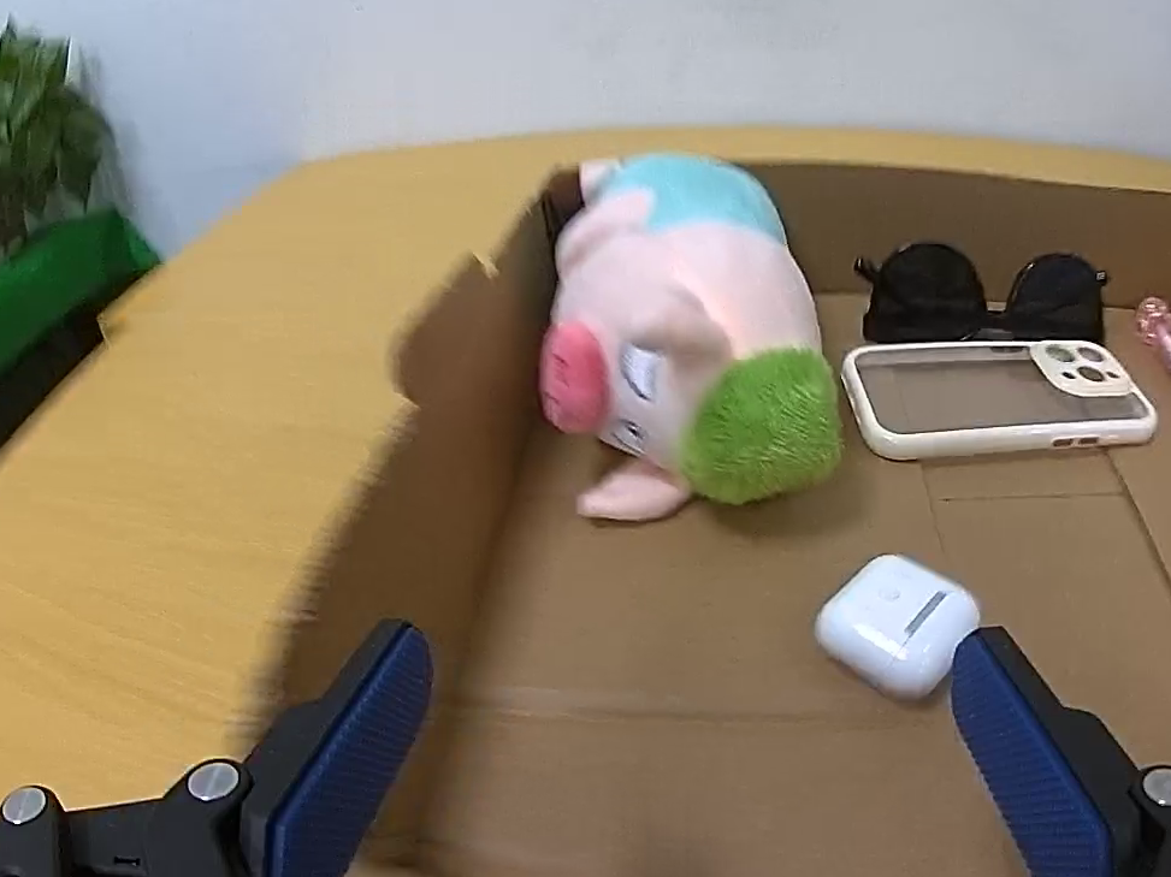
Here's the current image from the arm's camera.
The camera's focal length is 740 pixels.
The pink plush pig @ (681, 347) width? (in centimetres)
It's about 10.2 cm across.

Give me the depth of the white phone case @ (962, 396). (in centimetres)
Close to 32.5 cm.

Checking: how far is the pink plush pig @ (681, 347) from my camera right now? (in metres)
That's 0.246 m.

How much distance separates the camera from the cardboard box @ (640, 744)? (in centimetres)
20.1 cm, roughly.

